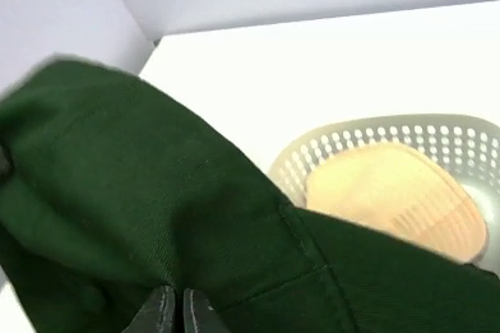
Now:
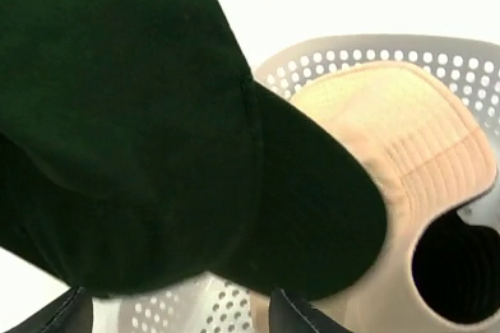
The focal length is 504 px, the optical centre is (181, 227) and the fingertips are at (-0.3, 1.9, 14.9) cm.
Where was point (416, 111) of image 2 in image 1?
[414, 186]
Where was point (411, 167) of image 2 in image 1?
[418, 233]
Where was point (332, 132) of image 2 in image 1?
[347, 211]
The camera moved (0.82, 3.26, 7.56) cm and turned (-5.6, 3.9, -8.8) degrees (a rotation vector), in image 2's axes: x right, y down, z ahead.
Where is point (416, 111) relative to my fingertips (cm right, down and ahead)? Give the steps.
Same point in image 1: (414, 186)
Lens distortion: small
Without the rotation = (414, 186) rotated by (5.6, -3.9, 8.8) degrees = (383, 171)
Parallax in y = 171 − 111 = 60 px
Pixels from centre = 171 − 227 = -56 px
Depth = (focal length × move down − pixels from centre × move ahead) / parallax = (504 × 3.26 − (-56) × 7.56) / 60 = (1643.04 − (-423.36)) / 60 = 2066.4 / 60 = 34.4 cm
Right of the camera ≈ 16.2 cm
Down from the camera ≈ -8.0 cm
Offset = (right, down, depth) − fingertips = (16.2, -8.0, 34.4) − (-0.3, 1.9, 14.9) = (16.5, -9.9, 19.5) cm
Between the fingers? no
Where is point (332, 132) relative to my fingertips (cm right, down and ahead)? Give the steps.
Same point in image 1: (347, 211)
Lens distortion: small
Without the rotation = (347, 211) rotated by (5.6, -3.9, 8.8) degrees = (315, 185)
Parallax in y = 185 − 132 = 53 px
Pixels from centre = 185 − 227 = -42 px
Depth = (focal length × move down − pixels from centre × move ahead) / parallax = (504 × 3.26 − (-42) × 7.56) / 53 = (1643.04 − (-317.52)) / 53 = 1960.56 / 53 = 37.0 cm
Right of the camera ≈ 11.2 cm
Down from the camera ≈ -7.1 cm
Offset = (right, down, depth) − fingertips = (11.2, -7.1, 37.0) − (-0.3, 1.9, 14.9) = (11.5, -9.0, 22.1) cm
Between the fingers? no
